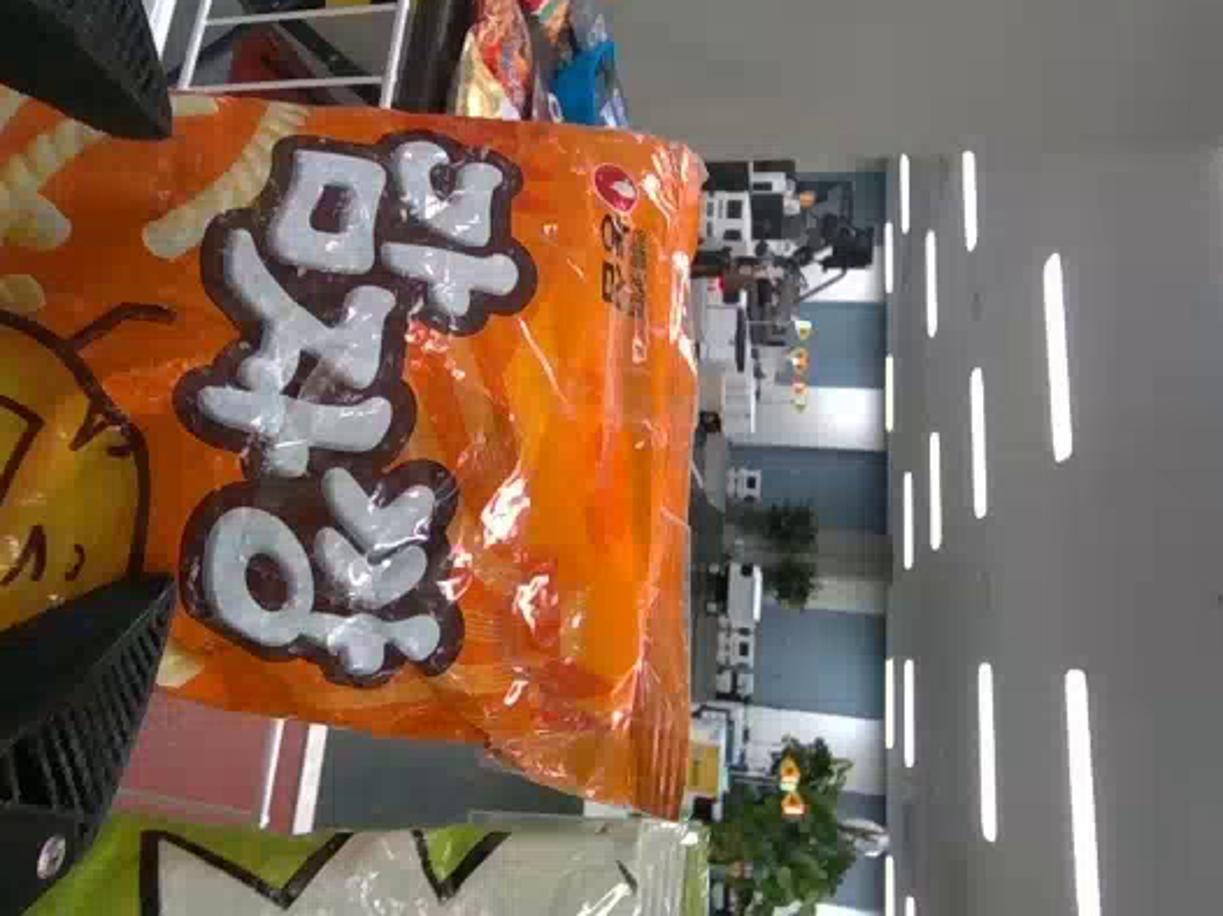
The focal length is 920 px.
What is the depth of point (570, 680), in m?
0.191
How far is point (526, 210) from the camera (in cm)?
21.3
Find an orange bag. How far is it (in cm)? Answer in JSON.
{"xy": [347, 368], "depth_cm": 18.7}
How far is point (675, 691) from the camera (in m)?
0.200
